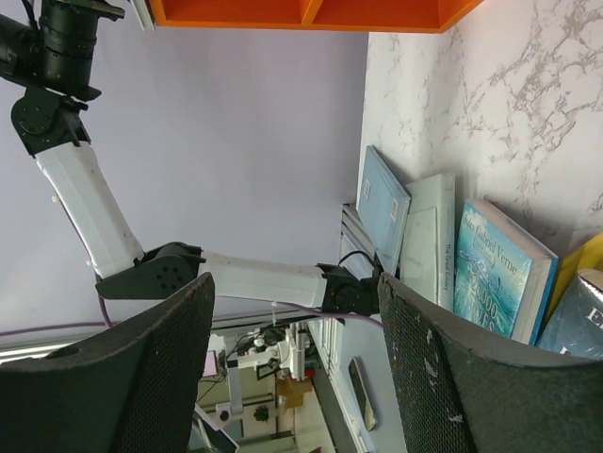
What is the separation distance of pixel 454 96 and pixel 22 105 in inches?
20.56

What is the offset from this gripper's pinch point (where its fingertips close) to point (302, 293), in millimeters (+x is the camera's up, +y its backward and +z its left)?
(-81, -414, -7)

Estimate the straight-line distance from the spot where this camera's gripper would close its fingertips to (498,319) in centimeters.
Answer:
25.7

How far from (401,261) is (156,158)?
52.2 cm

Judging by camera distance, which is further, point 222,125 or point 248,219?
point 248,219

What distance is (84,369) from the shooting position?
0.059m

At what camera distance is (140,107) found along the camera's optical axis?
0.702m

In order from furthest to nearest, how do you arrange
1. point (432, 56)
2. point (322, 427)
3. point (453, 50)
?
point (322, 427) > point (432, 56) > point (453, 50)

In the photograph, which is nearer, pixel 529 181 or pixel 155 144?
pixel 529 181

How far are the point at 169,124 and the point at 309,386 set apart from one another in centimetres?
486.3

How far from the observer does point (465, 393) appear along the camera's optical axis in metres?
0.070

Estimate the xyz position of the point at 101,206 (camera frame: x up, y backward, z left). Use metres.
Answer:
(0.027, -0.476, 0.258)

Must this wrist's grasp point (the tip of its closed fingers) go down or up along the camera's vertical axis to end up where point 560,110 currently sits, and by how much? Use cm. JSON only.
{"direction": "up", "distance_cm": 12.3}

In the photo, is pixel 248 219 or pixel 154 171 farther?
pixel 248 219

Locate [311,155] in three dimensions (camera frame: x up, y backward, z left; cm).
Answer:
(16.1, -82.4, -2.6)

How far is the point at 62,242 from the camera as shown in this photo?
2.551 feet

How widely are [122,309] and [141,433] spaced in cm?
91.0

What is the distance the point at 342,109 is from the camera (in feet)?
2.608

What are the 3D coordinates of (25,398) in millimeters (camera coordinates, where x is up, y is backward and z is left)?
(-23, -49, 37)

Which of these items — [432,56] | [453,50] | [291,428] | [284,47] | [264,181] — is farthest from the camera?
[291,428]

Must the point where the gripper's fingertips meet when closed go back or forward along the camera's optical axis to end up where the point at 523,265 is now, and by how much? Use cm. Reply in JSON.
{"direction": "forward", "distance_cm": 14.1}

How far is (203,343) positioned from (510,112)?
38.2cm

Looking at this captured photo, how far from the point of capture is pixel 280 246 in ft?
2.971

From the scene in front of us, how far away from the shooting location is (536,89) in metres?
0.340

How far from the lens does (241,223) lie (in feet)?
2.807

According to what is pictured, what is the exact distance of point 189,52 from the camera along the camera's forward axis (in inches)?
26.87

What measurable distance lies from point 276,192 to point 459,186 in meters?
0.457
